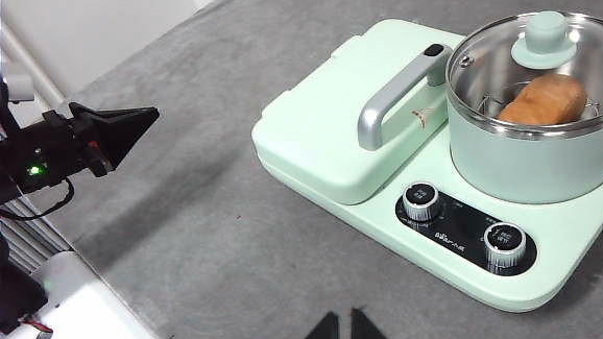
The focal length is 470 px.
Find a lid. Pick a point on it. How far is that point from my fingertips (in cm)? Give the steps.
Where the fingertips would meet: pixel (346, 327), depth ~ 12.3 cm
Lid: pixel (515, 49), depth ~ 39.1 cm
Ahead = object depth - fingertip depth = 39.1 - 12.3 = 26.8 cm
Right of the fingertips ~ 14.2 cm
Down from the fingertips ~ -16.6 cm
Total distance = sqrt(ahead**2 + right**2 + down**2) = sqrt(26.8**2 + 14.2**2 + (-16.6)**2) = 34.6 cm
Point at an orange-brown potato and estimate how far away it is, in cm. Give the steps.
Location: (553, 100)
Edge pixels: (514, 99), (585, 99)
Size in pixels = 585 - 514 = 71 px
True size ~ 5.8 cm
Distance = focal length * true size / size in pixels = 470 * 5.8 / 71 = 38.4 cm
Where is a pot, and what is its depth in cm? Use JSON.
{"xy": [527, 164], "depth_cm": 38.7}
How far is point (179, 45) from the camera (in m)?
0.863
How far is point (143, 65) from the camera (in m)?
0.846
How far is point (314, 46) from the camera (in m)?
0.770
